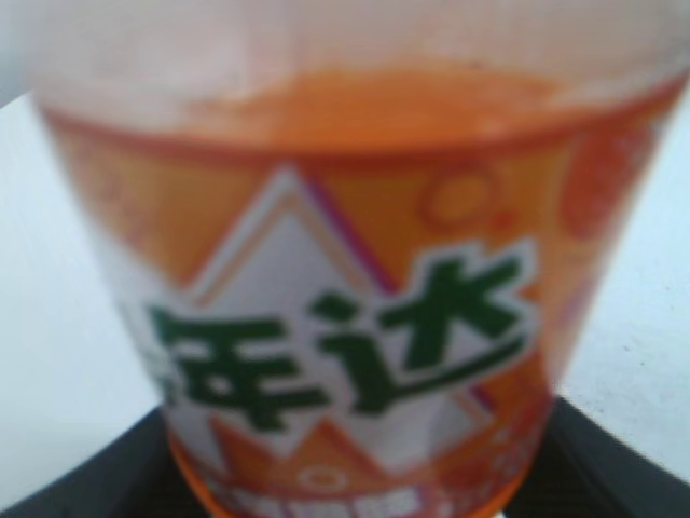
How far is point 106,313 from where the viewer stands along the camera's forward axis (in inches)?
8.92

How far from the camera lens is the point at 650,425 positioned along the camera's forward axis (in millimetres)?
186

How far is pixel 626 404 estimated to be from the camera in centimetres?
19.2

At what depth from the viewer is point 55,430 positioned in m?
0.186

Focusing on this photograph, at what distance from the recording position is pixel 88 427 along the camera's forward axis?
0.187 m

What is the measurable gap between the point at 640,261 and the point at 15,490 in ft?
0.862

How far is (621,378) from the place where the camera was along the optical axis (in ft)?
0.656

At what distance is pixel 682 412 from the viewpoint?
0.620 feet

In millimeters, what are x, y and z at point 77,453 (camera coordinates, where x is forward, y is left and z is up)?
(180, 90, -71)

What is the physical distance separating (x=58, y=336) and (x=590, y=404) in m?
0.207

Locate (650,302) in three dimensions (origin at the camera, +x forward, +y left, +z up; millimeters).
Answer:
(228, -130, -26)

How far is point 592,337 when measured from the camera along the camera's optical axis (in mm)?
215

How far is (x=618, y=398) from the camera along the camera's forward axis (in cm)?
19.4

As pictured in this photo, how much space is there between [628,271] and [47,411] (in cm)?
24.4

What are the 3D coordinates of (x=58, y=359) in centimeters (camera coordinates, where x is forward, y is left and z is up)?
(20.8, 11.1, -4.6)

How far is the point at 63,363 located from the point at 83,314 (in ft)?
0.082
